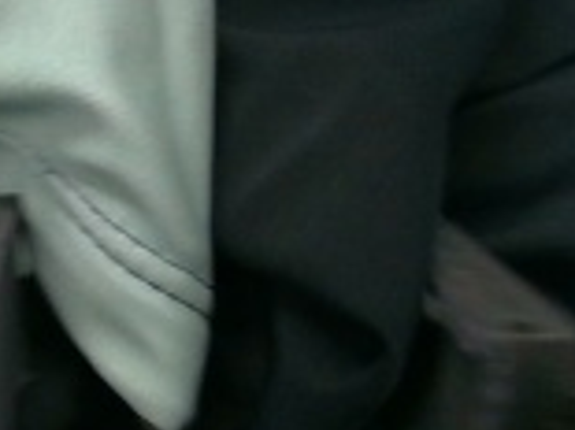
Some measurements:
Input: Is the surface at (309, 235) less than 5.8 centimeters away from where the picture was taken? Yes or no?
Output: no
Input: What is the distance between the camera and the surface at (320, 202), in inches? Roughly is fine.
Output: Roughly 3 inches.
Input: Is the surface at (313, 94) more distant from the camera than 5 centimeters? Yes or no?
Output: yes
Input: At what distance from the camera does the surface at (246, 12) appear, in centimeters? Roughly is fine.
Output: The camera is 10 centimeters from the surface at (246, 12).
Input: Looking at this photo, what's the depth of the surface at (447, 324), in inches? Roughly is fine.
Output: The surface at (447, 324) sits about 3 inches away.
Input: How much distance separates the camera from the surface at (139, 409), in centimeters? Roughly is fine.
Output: It's about 9 centimeters away.
